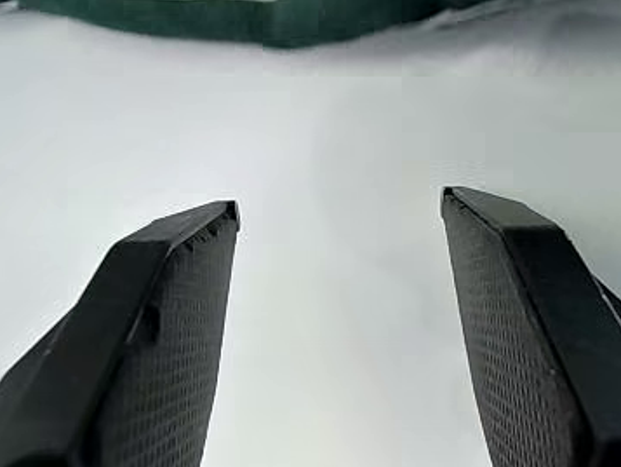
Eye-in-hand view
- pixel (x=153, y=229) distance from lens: 78 millimetres.
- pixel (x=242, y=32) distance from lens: 141 millimetres.
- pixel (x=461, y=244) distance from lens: 89 millimetres.
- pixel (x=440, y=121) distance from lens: 112 millimetres.
